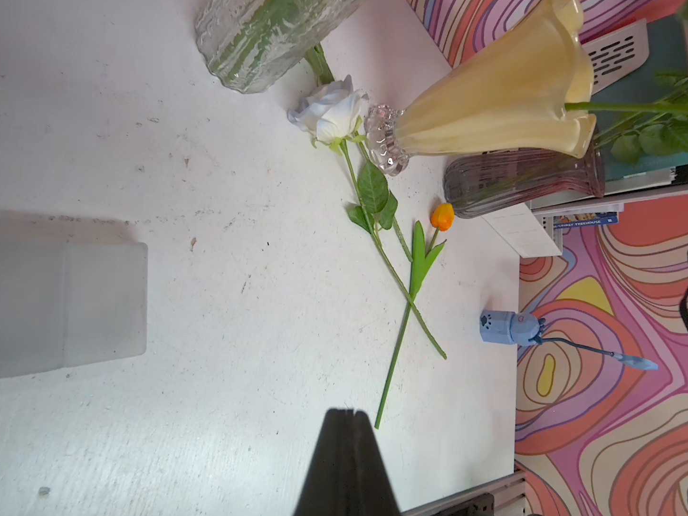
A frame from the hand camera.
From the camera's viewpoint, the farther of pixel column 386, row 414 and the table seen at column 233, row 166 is pixel column 386, row 414.
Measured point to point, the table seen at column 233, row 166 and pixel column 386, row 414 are 13.3 in apart.
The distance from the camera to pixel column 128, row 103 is 9.1 in.
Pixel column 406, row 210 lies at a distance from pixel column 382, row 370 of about 8.4 in.
